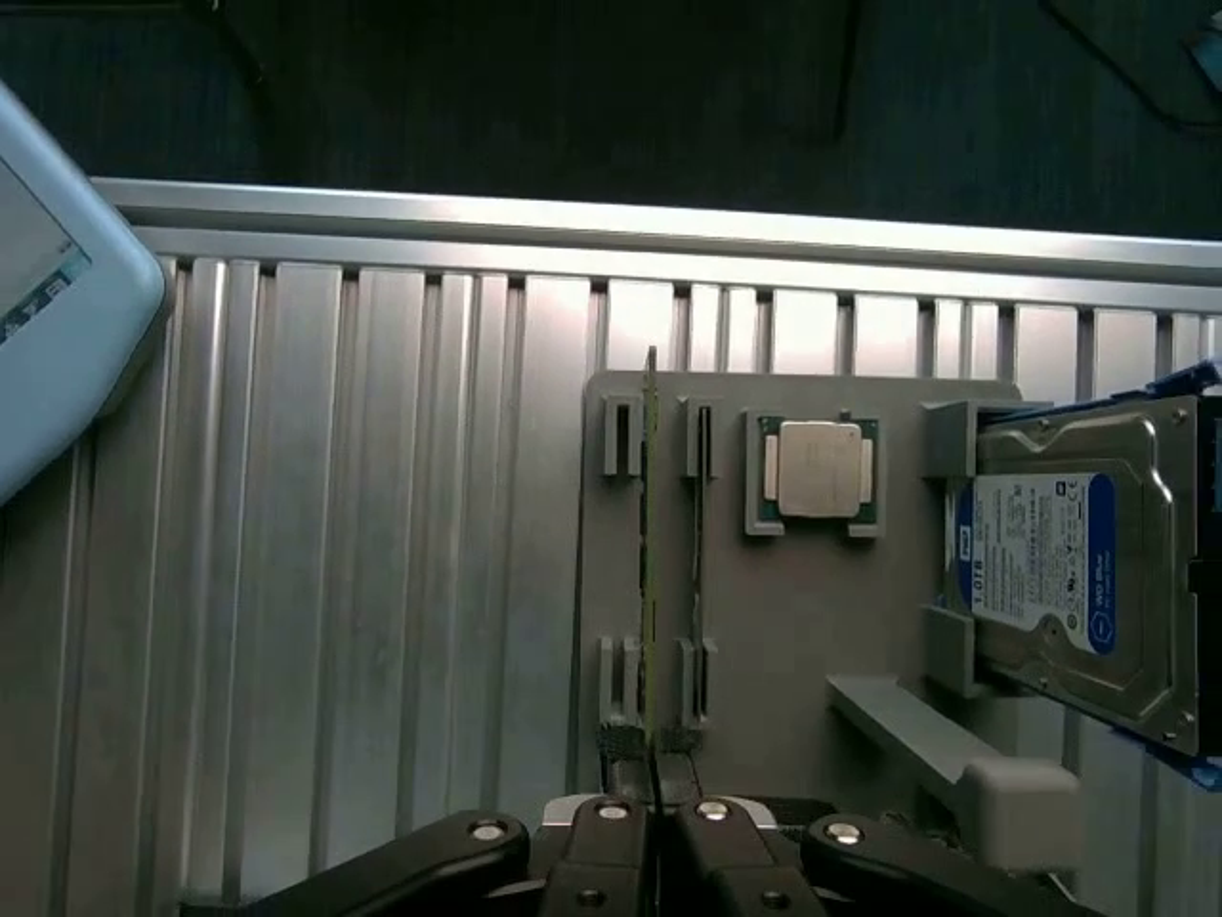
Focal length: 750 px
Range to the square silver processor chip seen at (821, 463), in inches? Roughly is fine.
13 inches.

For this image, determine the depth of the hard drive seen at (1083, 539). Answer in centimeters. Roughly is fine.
25 centimeters.

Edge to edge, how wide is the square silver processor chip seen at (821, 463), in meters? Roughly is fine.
0.04 meters.

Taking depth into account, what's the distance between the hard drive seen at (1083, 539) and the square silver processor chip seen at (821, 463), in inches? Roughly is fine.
4 inches.

